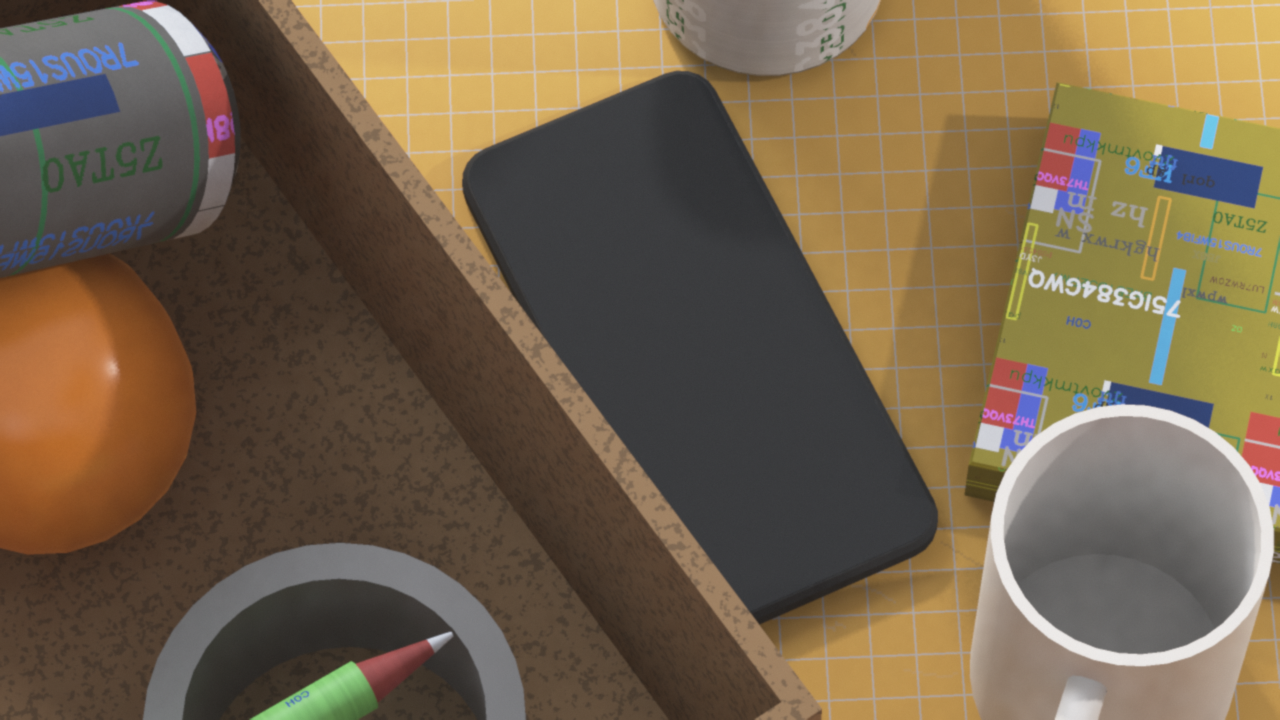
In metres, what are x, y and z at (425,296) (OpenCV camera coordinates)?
(-0.055, -0.016, 1.227)

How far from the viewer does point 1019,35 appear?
4.388 feet

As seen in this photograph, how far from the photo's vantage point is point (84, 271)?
1.22 meters

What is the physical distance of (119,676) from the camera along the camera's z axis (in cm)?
125.8

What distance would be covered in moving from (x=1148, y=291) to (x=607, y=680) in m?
0.18

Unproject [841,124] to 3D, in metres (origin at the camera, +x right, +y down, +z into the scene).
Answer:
(0.055, -0.065, 1.326)

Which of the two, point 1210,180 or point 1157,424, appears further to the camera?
point 1210,180

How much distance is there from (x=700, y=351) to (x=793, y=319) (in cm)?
2.7

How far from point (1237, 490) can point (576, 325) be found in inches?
7.84

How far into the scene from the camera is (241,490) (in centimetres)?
127.9

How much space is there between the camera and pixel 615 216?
130.6 centimetres

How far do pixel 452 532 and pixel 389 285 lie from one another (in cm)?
6.9

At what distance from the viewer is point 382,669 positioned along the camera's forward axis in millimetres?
1197

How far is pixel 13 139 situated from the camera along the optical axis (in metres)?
1.17

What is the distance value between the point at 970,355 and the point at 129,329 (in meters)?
0.23

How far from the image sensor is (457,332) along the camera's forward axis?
121.7cm

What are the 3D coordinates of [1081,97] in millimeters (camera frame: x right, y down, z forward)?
(120, -71, 1304)

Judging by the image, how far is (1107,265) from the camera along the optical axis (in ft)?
4.21

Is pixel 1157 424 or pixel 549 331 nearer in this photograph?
pixel 1157 424

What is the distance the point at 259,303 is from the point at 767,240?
0.454 ft
